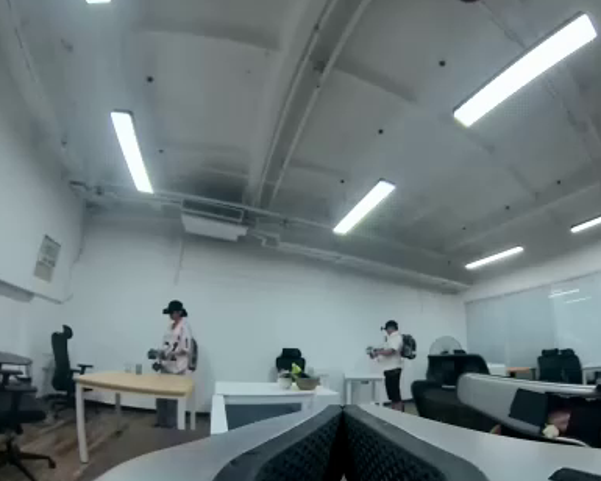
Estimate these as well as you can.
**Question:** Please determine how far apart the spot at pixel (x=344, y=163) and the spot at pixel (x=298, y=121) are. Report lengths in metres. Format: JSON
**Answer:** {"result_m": 0.94}

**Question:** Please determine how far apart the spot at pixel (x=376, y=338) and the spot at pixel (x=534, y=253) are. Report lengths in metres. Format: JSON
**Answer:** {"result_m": 4.11}

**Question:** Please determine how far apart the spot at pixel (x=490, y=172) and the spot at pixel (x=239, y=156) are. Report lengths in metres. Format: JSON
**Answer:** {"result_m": 3.75}

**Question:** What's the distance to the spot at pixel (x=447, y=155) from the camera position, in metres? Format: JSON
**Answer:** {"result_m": 2.98}

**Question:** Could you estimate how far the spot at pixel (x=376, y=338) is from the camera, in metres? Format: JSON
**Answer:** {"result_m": 4.31}

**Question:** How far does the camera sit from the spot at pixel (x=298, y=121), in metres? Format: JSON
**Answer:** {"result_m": 2.83}

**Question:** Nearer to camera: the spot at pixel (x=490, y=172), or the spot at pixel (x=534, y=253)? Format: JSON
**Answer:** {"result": "spot at pixel (x=490, y=172)"}

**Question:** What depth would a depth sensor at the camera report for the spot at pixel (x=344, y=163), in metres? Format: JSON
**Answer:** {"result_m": 3.43}

